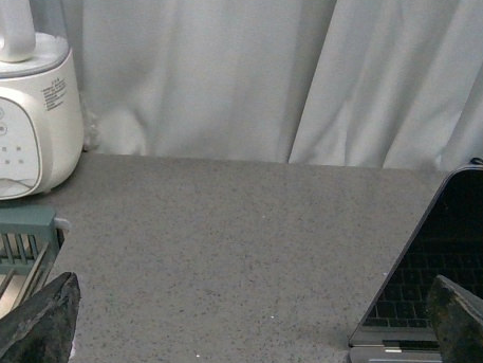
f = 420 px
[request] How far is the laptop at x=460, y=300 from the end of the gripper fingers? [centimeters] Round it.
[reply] 4
